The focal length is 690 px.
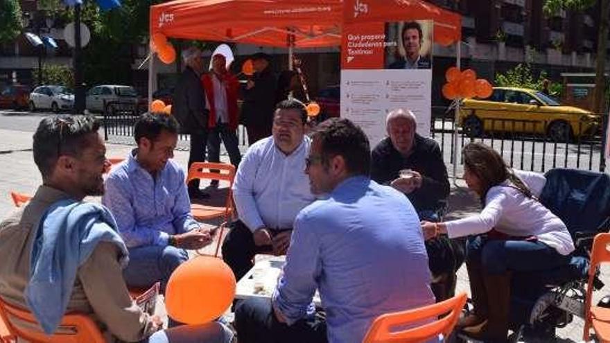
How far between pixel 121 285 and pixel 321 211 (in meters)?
0.71

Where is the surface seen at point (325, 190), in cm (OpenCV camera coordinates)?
(8, 7, 264)

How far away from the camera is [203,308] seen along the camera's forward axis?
95.7 inches

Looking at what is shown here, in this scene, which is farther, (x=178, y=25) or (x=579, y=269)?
(x=178, y=25)

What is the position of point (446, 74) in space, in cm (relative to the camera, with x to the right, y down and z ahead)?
(190, -130, 927)

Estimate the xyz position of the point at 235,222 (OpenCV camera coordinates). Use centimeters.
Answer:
(-46, 33, 455)

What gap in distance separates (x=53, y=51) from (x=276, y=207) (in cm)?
4719

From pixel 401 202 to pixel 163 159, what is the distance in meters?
1.58

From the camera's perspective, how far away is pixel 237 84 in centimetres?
959

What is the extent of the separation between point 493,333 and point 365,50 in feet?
15.2

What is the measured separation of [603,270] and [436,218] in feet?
6.92

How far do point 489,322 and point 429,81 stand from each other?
156 inches

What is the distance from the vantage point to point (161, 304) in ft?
14.9

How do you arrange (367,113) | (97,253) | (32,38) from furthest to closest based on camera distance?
(32,38)
(367,113)
(97,253)

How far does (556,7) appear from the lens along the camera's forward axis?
1952cm

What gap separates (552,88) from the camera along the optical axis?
28188 millimetres

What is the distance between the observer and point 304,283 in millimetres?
2496

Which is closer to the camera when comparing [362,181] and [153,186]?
[362,181]

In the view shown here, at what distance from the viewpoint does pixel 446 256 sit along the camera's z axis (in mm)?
4121

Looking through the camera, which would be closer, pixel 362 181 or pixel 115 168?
pixel 362 181

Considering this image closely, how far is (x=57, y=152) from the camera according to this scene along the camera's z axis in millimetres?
2305

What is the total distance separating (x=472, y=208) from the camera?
8375 mm

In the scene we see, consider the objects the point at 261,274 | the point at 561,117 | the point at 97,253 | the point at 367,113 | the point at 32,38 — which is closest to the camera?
the point at 97,253
